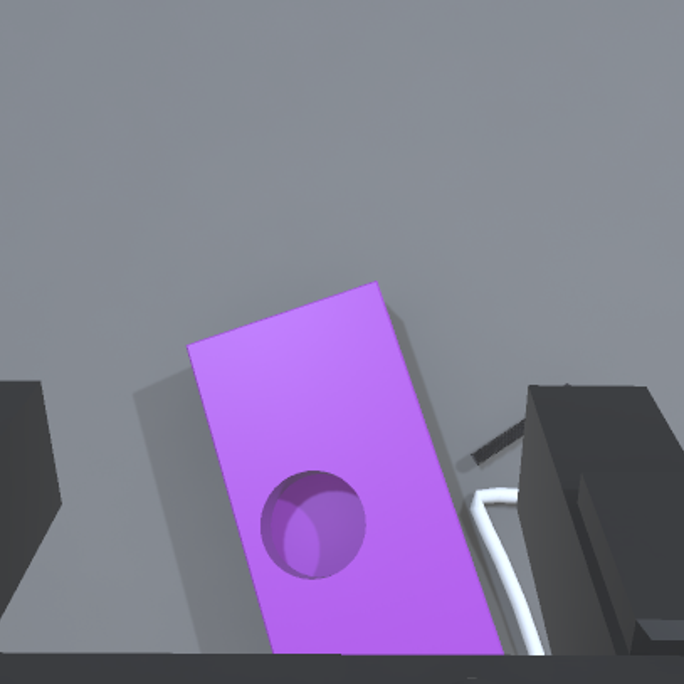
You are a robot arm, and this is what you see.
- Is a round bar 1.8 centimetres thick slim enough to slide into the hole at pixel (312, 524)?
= yes
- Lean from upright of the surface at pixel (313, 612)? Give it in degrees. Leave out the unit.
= 90
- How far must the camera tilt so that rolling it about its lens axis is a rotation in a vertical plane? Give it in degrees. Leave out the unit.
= 76
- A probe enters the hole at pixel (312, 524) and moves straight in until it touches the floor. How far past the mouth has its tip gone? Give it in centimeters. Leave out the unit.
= 1.3
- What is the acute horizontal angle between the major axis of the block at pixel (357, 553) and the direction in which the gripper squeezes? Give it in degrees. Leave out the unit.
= 71
